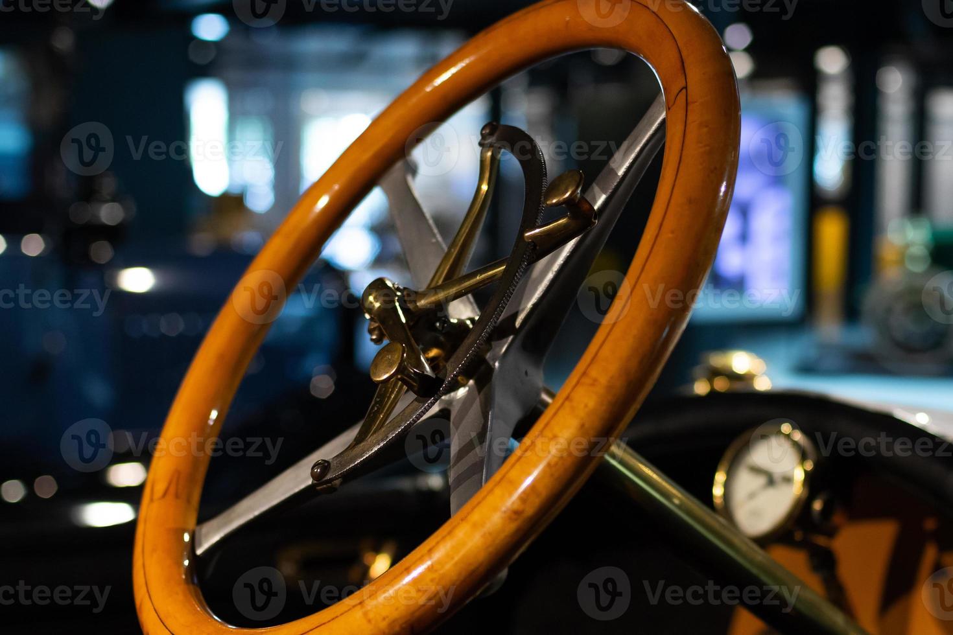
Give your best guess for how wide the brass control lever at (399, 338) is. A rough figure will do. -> It's about 27 millimeters across.
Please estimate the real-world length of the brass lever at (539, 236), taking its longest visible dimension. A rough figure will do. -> 108 millimeters.
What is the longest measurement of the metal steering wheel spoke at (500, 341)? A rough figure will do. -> Somewhere around 352 millimeters.
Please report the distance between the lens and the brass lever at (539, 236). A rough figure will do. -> It's about 727 millimeters away.
